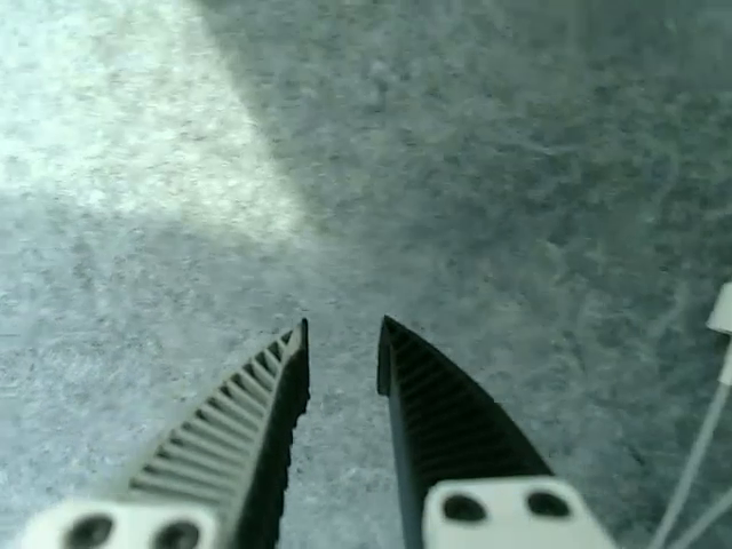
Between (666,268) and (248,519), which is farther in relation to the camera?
(666,268)

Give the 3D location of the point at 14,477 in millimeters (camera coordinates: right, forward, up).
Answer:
(-154, 226, -87)

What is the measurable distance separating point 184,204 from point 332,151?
0.062m

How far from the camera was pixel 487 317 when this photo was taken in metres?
0.191

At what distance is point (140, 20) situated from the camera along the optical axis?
0.201 m

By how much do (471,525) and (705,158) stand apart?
166 mm

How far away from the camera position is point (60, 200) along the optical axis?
0.690 ft

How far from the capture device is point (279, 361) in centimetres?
11.8

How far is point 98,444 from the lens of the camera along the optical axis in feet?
0.714

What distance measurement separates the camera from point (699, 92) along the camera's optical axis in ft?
0.588

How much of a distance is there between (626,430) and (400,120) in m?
0.140

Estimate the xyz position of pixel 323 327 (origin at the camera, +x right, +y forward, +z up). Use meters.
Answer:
(-0.017, 0.200, -0.018)

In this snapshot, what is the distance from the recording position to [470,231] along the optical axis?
7.48 inches

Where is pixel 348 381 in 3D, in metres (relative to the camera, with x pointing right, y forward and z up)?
(-0.007, 0.200, -0.039)

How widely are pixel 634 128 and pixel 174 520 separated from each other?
185 millimetres

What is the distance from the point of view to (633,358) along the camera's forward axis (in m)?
0.186

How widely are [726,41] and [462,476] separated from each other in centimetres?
18.3

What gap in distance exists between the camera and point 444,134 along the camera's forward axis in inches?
7.45

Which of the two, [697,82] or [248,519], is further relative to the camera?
[697,82]

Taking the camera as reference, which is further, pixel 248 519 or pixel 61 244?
pixel 61 244

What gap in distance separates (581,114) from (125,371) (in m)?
0.202
